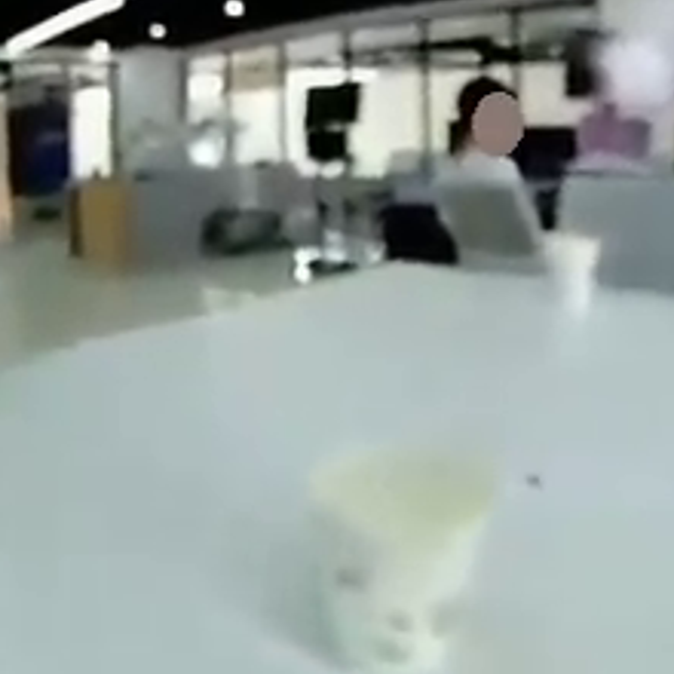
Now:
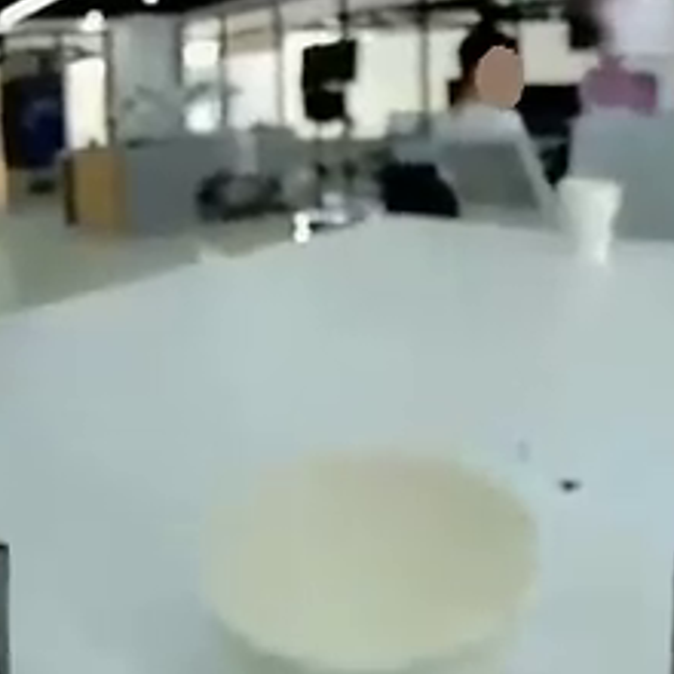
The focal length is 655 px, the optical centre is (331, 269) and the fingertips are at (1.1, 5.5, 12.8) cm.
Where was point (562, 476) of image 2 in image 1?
[556, 494]
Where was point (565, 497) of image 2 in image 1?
[561, 513]
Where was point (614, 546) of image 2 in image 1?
[606, 561]
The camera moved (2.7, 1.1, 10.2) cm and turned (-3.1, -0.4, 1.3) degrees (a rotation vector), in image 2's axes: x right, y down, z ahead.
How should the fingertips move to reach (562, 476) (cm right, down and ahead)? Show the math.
In image 1: (556, 494)
Lens distortion: too large to triangulate
Depth by eye ~ 31.4 cm
Right of the camera ~ 12.0 cm
Down from the camera ~ 10.8 cm
From the fingertips = (right, down, depth) - fingertips = (12.0, 10.8, 31.4) - (1.1, 5.5, 12.8) = (10.9, 5.3, 18.6) cm
Is that point where the fingertips would close? no
